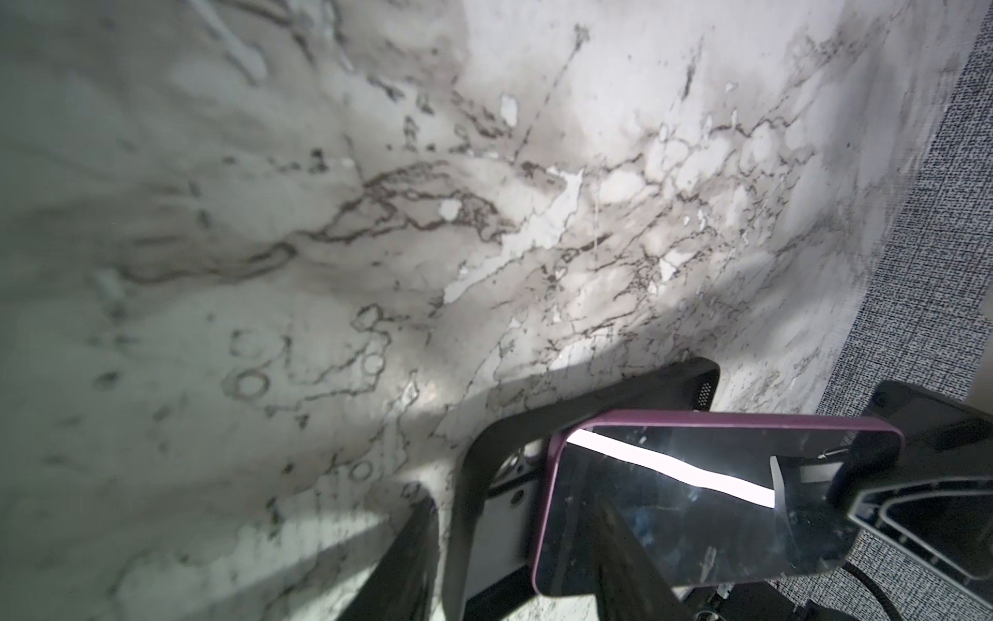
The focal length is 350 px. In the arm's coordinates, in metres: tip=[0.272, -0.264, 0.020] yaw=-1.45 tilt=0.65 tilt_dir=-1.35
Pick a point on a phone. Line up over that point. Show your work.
Phone: pixel (719, 486)
Where the gripper would land: (490, 500)
Gap right in the image ≈ 0.084 m
Gap up in the image ≈ -0.023 m, after correcting for the viewing angle (in raw pixels, the point is above the landing spot)
Image right, in the arm's axes = (cos(yaw), sin(yaw)) = (cos(-1.45), sin(-1.45)) = (0.121, -0.993)
Image up, in the arm's axes = (-sin(yaw), cos(yaw)) = (0.993, 0.121)
Move = gap right × image right + gap up × image up = 0.084 × (0.121, -0.993) + (-0.023) × (0.993, 0.121) = (-0.013, -0.086) m
Target = tip + move = (0.272, -0.264) + (-0.013, -0.086) = (0.259, -0.350) m
Distance to move = √((-0.013)² + (-0.086)²) = 0.087 m
Already lined up (within 0.02 m)? 0.087 ≥ 0.02, so no
